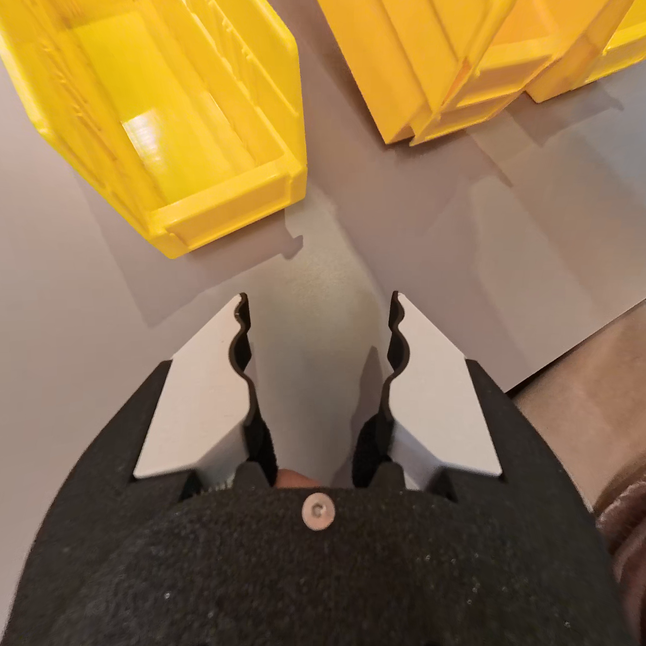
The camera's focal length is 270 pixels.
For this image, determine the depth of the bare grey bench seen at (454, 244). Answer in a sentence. The distance from the camera to the bare grey bench seen at (454, 244) comes out to 21.2 cm.
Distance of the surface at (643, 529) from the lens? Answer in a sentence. Seen from the camera, the surface at (643, 529) lies at a depth of 20.3 cm.
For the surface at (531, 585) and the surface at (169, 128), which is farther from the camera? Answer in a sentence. As for the surface at (531, 585) and the surface at (169, 128), the farther away is the surface at (169, 128).
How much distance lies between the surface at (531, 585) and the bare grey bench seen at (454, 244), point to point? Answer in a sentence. The surface at (531, 585) and the bare grey bench seen at (454, 244) are 21.1 cm apart.
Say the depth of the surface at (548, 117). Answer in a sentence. The surface at (548, 117) lies at roughly 25.2 cm from the camera.
